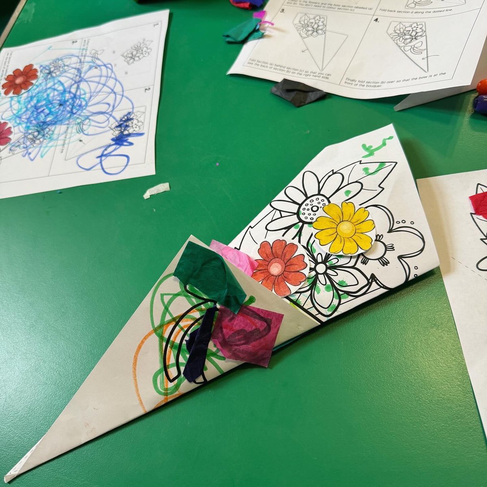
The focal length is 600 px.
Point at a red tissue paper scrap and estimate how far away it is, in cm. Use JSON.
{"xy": [246, 334], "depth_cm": 31.8}
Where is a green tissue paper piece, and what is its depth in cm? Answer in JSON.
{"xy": [210, 276], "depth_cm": 32.5}
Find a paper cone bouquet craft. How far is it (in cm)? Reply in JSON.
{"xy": [259, 286], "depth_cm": 32.5}
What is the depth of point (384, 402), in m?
0.299
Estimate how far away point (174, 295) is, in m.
0.330
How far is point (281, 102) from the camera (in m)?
0.402
